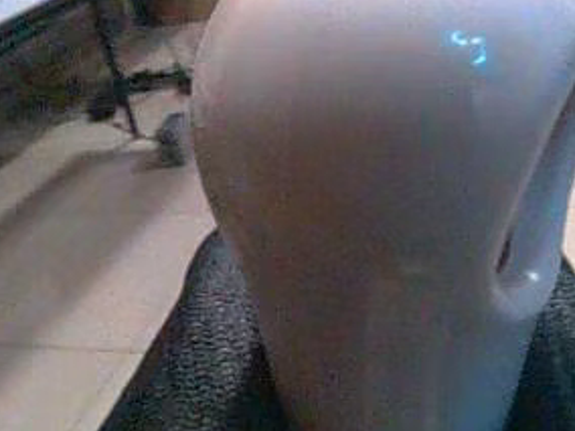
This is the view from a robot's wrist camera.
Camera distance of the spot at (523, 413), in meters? 0.072 m
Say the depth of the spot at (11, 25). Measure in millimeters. 1060 mm
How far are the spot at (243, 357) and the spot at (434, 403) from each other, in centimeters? 1.5 cm
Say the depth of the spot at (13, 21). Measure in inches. 41.7 in
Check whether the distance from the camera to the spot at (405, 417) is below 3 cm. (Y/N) N
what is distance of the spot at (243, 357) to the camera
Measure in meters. 0.066 m
